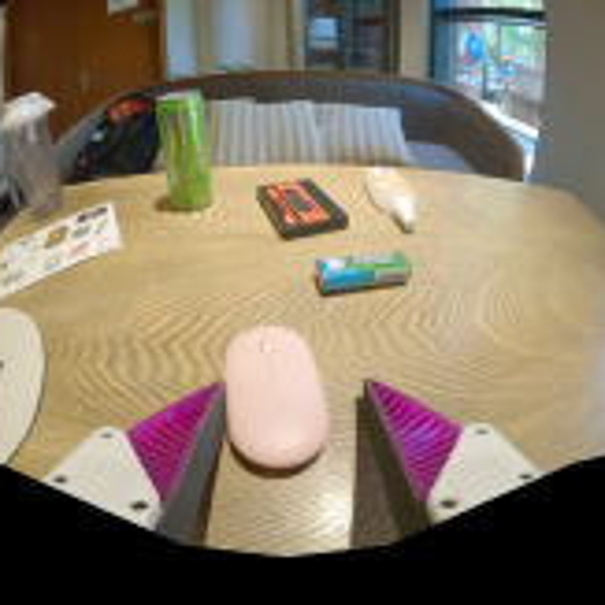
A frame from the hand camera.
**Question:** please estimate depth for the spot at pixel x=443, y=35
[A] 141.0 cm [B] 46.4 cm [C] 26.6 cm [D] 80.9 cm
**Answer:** [A] 141.0 cm

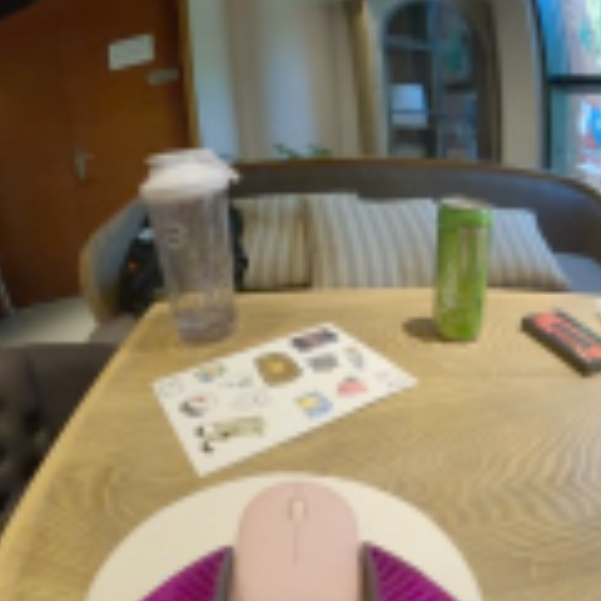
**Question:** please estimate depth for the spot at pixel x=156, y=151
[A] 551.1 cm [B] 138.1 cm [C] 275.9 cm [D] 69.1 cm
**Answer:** [C] 275.9 cm

